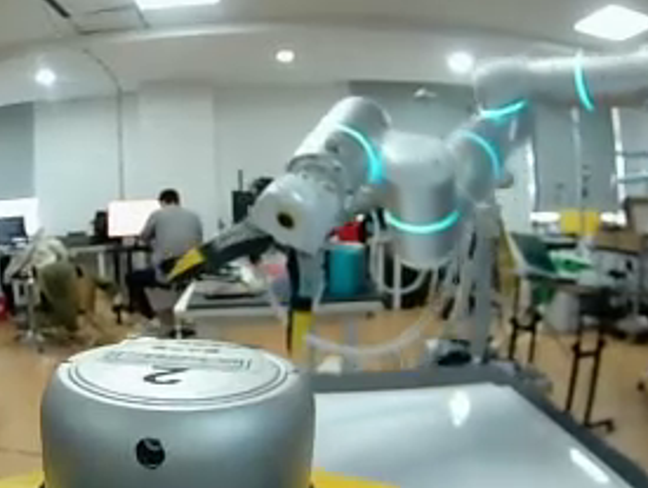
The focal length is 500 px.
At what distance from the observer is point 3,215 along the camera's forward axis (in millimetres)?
4576

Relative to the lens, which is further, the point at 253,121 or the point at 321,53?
the point at 253,121

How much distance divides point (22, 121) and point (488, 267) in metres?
4.824

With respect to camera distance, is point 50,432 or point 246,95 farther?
point 246,95

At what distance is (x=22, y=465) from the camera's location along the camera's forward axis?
169.7cm

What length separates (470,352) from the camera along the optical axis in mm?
2448

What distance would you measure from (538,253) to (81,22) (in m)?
3.601

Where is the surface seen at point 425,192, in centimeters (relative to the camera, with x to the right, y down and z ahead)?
(13.3, -6.6, 63.9)

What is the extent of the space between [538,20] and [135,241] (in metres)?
4.371

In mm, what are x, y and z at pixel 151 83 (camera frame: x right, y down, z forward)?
(-1724, -1703, 4805)

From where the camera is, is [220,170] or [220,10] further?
[220,170]

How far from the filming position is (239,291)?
1.758m

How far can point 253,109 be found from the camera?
498.9 centimetres

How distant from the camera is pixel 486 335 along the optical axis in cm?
242.9

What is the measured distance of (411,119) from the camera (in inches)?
204.05

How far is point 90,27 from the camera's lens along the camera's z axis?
3462 millimetres

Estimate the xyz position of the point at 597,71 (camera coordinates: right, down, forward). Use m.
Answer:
(0.472, -0.276, 0.706)

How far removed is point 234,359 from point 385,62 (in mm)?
5085

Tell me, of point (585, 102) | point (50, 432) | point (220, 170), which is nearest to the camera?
point (50, 432)

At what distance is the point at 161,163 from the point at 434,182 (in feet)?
15.288

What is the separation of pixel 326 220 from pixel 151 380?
19.38 inches

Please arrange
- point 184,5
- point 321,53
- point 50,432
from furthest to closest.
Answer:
point 321,53 > point 184,5 > point 50,432

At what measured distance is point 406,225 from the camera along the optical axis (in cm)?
66.6
